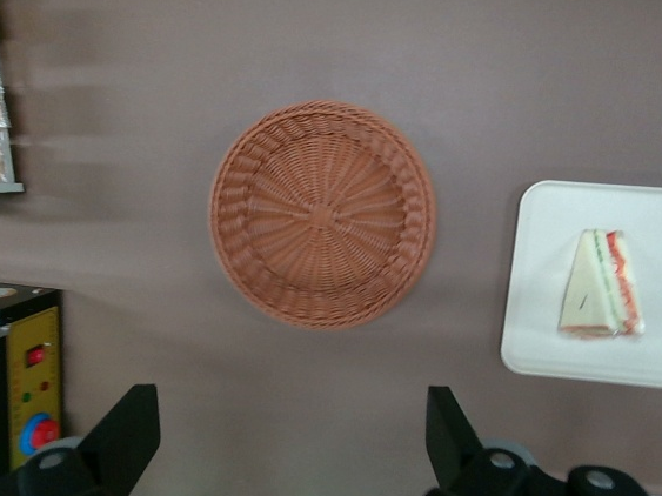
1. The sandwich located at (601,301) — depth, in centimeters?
58.4 centimeters
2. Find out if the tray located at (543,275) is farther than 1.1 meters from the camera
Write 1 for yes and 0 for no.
0
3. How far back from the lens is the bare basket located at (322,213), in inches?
24.5 inches
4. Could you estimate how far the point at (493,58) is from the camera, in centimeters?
58.3 centimeters
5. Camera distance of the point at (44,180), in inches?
26.7 inches
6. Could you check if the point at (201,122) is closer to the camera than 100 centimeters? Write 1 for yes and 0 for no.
1
